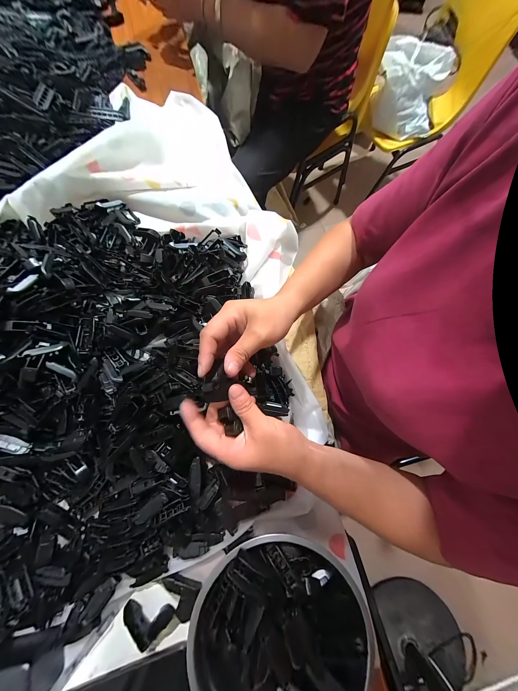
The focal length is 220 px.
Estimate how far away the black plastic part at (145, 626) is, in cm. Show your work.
Edge pixels: (140, 605), (140, 652)
Actual span: about 6.2 cm
Span in the image = 652 - 605 = 47 px
Distance from the camera = focal length * actual span / span in the image = 220 * 6.2 / 47 = 29.0 cm
